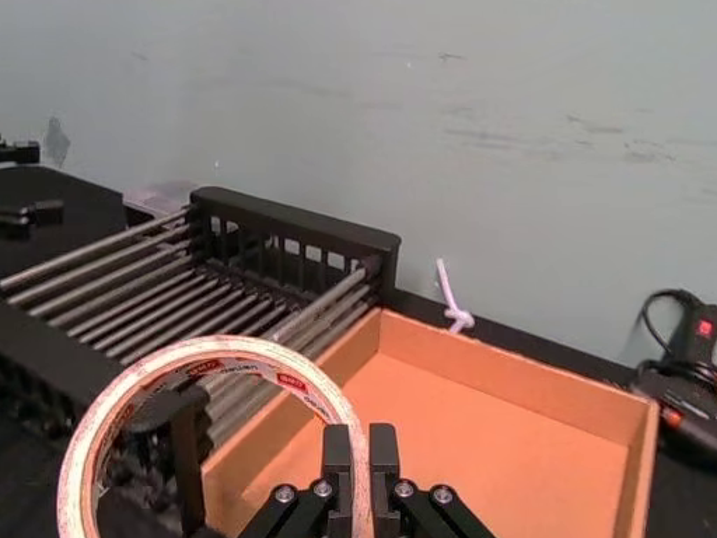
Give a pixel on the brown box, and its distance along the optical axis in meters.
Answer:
(504,416), 0.388 meters

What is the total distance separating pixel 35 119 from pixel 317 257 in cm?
57.7

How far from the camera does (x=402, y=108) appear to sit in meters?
0.488

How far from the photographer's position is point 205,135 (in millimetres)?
638

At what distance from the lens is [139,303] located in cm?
48.0

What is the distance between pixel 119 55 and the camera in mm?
672

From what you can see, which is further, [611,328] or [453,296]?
[453,296]

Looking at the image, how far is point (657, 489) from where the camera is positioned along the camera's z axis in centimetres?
33.7

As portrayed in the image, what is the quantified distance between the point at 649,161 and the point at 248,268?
0.347m

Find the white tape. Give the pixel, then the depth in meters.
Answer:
(226, 353), 0.191 meters

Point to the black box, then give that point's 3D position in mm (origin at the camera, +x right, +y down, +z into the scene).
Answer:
(296, 223), at (-52, -38, 460)

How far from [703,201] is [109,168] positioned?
71.1 cm

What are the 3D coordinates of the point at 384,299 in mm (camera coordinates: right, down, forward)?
(20, 24, 439)

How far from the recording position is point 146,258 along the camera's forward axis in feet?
1.577

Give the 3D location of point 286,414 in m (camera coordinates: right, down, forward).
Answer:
(-0.045, 0.090, 0.339)

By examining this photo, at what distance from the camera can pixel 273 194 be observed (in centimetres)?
61.0

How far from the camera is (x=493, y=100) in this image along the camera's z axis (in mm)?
443

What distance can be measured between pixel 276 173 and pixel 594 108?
323 mm

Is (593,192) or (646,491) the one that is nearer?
(646,491)

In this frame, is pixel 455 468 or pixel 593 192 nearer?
pixel 455 468
